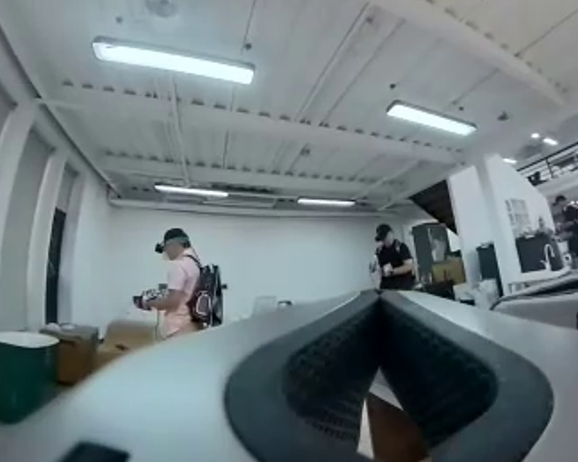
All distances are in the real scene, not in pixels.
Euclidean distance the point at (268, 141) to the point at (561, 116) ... 419 cm.
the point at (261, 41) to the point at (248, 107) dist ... 106 cm.
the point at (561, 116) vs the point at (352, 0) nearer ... The point at (352, 0).
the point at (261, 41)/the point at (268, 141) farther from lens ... The point at (268, 141).
